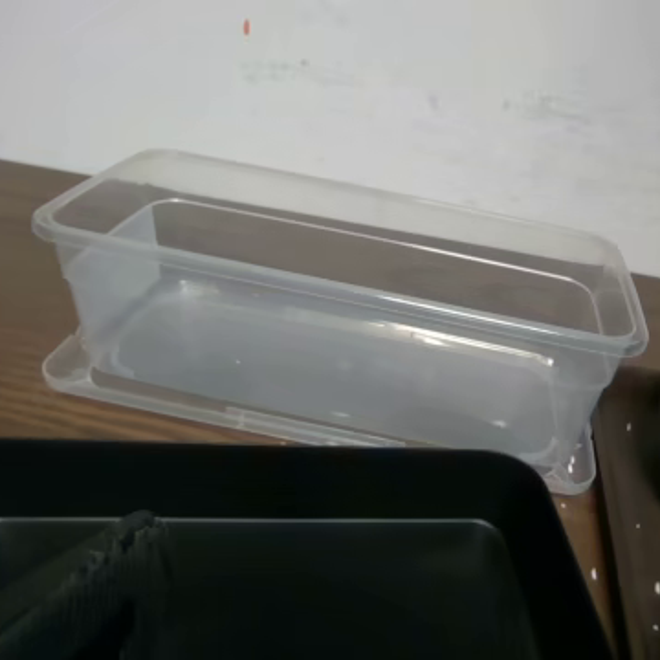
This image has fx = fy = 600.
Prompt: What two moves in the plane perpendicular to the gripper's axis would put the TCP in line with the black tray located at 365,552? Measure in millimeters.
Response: It's 24 mm to the left and 147 mm down.

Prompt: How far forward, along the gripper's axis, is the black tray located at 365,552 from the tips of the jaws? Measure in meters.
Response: Something like 0.137 m.

